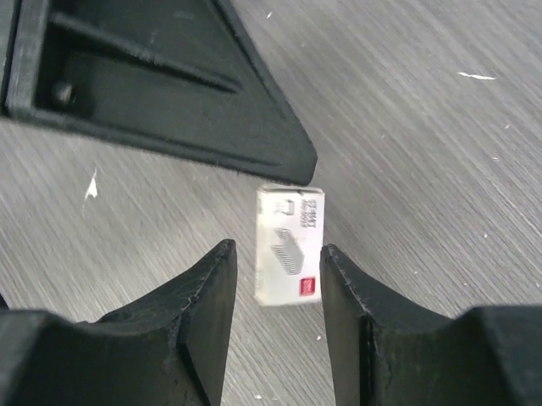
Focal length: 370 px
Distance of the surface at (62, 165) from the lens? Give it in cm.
28.5
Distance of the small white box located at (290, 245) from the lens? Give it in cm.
13.5
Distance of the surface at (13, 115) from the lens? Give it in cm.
8.5
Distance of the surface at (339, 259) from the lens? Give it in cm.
12.0
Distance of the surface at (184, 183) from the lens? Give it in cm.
27.0
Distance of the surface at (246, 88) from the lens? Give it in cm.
11.1
